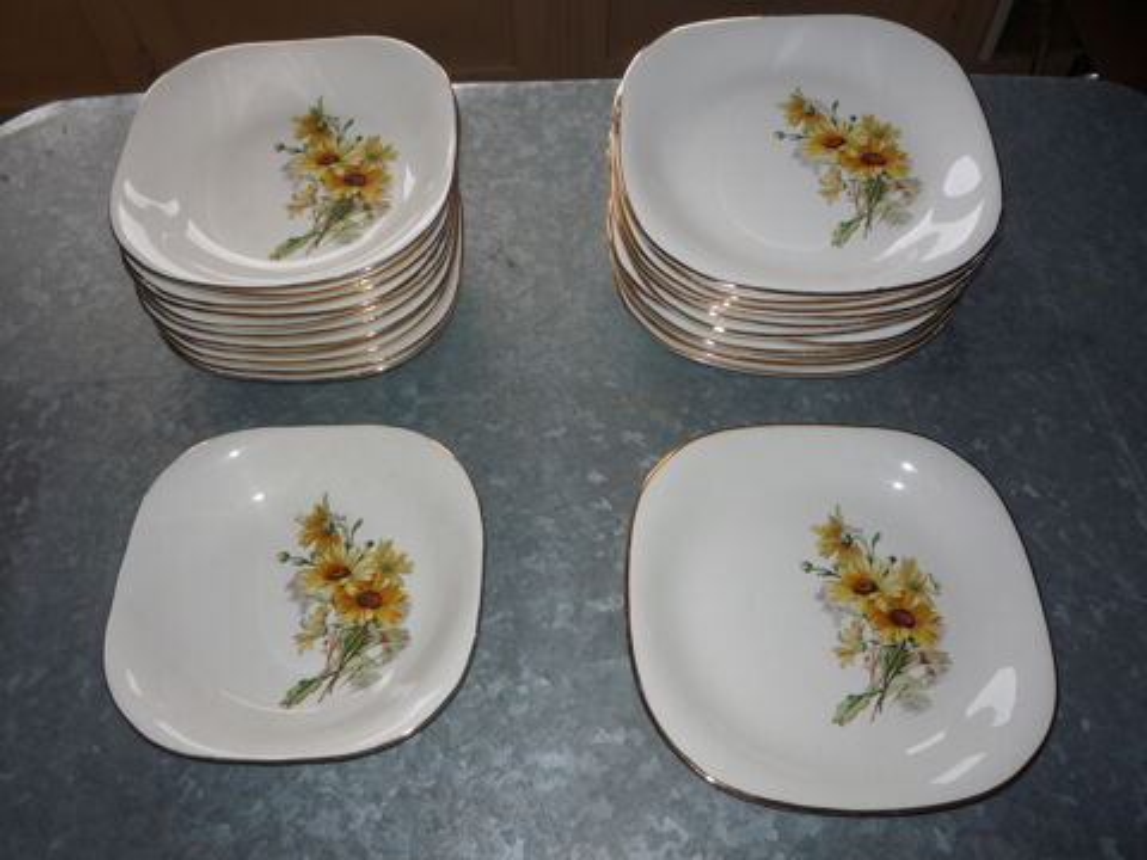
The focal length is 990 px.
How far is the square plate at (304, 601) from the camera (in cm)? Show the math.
Edge pixels: (111, 599), (481, 596)
Real size ≈ 22.1 cm
Apparent size = √((481 − 111)² + (599 − 596)²) = 370 px
Depth = focal length × real size / apparent size = 990 × 22.1 / 370 = 59.1 cm
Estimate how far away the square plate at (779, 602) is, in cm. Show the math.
Edge pixels: (627, 634), (1050, 634)
Real size ≈ 25.2 cm
Apparent size = 1050 − 627 = 423 px
Depth = focal length × real size / apparent size = 990 × 25.2 / 423 = 59.0 cm
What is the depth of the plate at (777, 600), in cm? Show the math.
Edge pixels: (626, 618), (1046, 618)
Real size ≈ 25.0 cm
Apparent size = 1046 − 626 = 420 px
Depth = focal length × real size / apparent size = 990 × 25.0 / 420 = 58.9 cm
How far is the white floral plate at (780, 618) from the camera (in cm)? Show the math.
Edge pixels: (625, 623), (1047, 623)
Real size ≈ 25.1 cm
Apparent size = 1047 − 625 = 422 px
Depth = focal length × real size / apparent size = 990 × 25.1 / 422 = 58.9 cm
